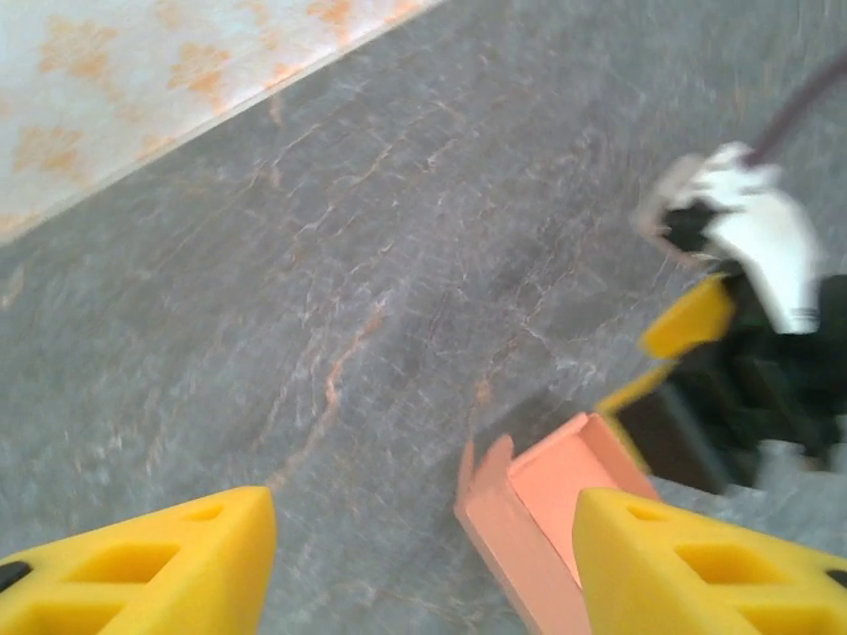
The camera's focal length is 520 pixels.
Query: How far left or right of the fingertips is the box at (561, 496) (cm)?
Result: right 9 centimetres
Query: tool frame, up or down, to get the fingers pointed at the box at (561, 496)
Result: down
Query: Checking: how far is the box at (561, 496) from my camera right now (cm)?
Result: 35 centimetres
